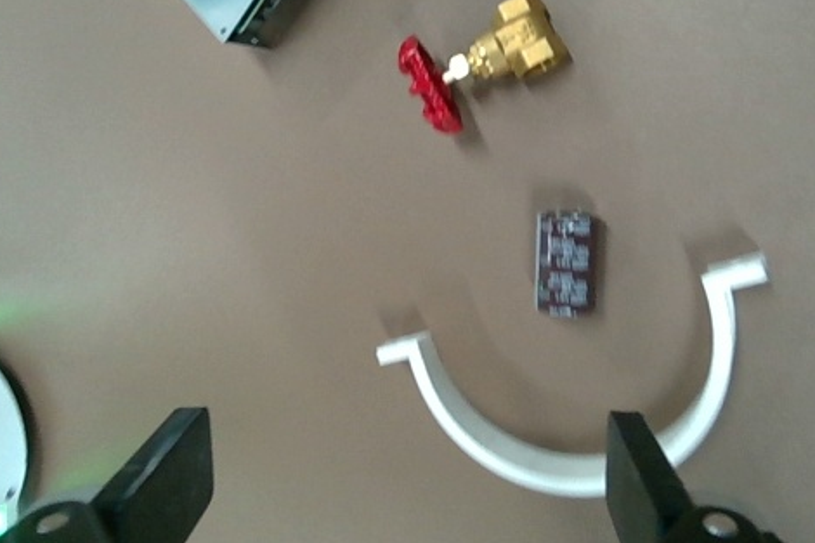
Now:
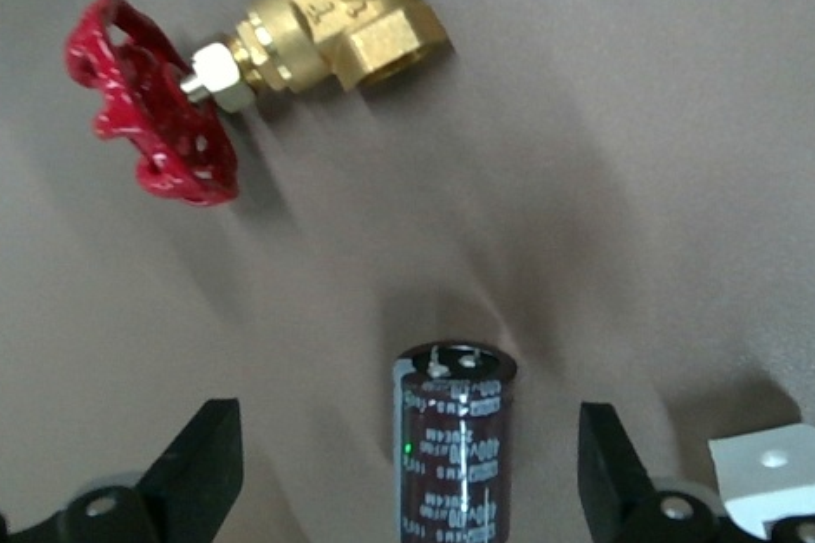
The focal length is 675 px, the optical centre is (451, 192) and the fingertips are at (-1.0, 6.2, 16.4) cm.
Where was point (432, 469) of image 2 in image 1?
[554, 261]
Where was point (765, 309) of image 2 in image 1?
[736, 191]
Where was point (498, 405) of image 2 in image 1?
[589, 231]
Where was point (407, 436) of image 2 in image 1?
[541, 247]
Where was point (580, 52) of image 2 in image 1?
[635, 59]
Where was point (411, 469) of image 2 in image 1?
[543, 262]
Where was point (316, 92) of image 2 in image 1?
[502, 81]
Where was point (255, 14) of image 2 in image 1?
[478, 41]
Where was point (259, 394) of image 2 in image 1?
[463, 240]
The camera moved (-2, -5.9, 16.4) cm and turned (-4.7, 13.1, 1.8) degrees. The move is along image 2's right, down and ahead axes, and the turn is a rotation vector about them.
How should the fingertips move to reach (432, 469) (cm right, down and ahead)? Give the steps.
In image 1: (554, 261)
Lens distortion: small
Corrected for the turn = (554, 261) rotated by (4.7, -13.1, -1.8) degrees = (400, 204)
Shift in y = 204 - 469 = -265 px
Pixels from centre = 204 - 192 = 12 px
Depth = (focal length * move down - pixels from centre * move ahead) / shift = (675 * (-5.9) - 12 * 16.4) / (-265) = (-3982.5 - 196.8) / (-265) = -4179.3 / (-265) = 15.8 cm
Right of the camera = (x - centre x) * depth / focal length = (432 - 451) * 15.8 / 675 = -0.4 cm
Down from the camera = (y - centre y) * depth / focal length = (469 - 192) * 15.8 / 675 = 6.5 cm
Offset = (right, down, depth) - fingertips = (-0.4, 6.5, 15.8) - (-1.0, 6.2, 16.4) = (0.6, 0.3, -0.6) cm
If I closed now, would that point be between the fingertips? yes
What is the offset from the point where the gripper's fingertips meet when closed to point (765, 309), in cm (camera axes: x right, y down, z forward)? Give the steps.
In image 1: (736, 191)
Lens distortion: small
Corrected for the turn = (736, 191) rotated by (4.7, -13.1, -1.8) degrees = (567, 131)
Shift in x = 567 - 765 = -198 px
Pixels from centre = 567 - 451 = 116 px
Depth = (focal length * move right - pixels from centre * move ahead) / shift = (675 * (-2) - 116 * 16.4) / (-198) = (-1350 - 1902.4) / (-198) = -3252.4 / (-198) = 16.4 cm
Right of the camera = (x - centre x) * depth / focal length = (765 - 451) * 16.4 / 675 = 7.6 cm
Down from the camera = (y - centre y) * depth / focal length = (309 - 192) * 16.4 / 675 = 2.8 cm
Offset = (right, down, depth) - fingertips = (7.6, 2.8, 16.4) - (-1.0, 6.2, 16.4) = (8.6, -3.4, 0.0) cm
If I closed now, would that point be between the fingertips? no
